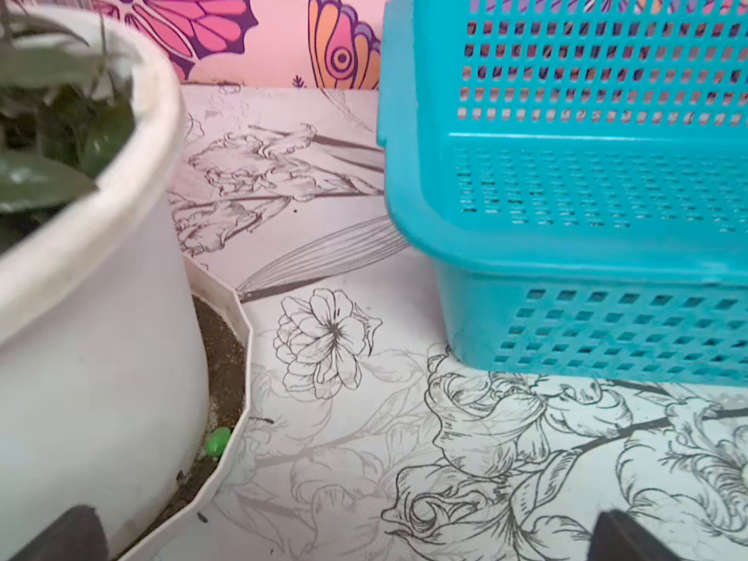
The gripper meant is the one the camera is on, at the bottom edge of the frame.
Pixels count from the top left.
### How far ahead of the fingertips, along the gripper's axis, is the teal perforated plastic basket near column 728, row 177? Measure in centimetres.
Around 25.7 cm.

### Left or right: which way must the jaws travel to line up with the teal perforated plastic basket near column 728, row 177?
Right.

